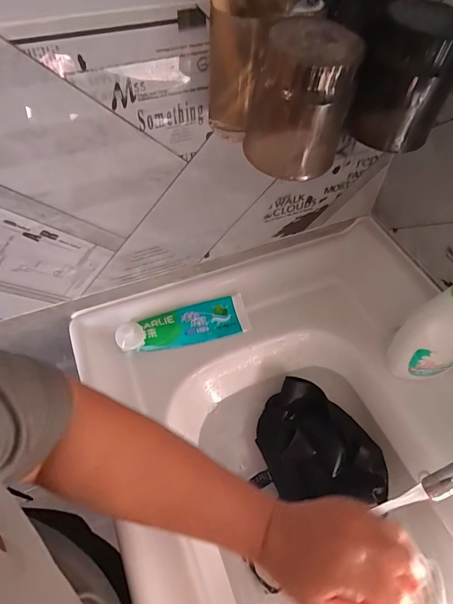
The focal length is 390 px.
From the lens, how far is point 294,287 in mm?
590

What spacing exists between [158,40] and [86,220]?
0.620ft

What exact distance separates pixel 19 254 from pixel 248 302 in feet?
0.98

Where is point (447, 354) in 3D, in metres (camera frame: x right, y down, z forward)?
(0.256, 0.061, 0.457)

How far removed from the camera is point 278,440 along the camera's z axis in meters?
0.51

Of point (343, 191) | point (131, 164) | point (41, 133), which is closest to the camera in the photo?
point (41, 133)

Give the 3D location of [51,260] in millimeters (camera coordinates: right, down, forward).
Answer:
(-198, -48, 446)

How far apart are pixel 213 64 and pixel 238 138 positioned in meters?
0.07

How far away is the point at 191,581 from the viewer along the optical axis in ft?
1.32

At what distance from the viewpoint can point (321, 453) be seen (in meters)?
0.50

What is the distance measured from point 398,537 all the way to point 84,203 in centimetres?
41.2

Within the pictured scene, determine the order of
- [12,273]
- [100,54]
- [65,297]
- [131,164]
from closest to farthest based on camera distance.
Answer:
1. [100,54]
2. [131,164]
3. [12,273]
4. [65,297]

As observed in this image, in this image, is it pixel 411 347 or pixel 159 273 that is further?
pixel 159 273

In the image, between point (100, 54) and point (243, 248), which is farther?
point (243, 248)

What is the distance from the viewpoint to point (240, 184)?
46.5 centimetres

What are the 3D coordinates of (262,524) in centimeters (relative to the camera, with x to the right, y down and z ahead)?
(3.0, 18.6, 33.0)

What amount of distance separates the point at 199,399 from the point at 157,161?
30.2cm

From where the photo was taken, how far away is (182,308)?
0.55 metres

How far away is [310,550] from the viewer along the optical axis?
29.9 cm

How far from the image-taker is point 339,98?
0.28 metres

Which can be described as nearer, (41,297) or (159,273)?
(41,297)

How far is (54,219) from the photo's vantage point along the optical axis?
40.7 centimetres
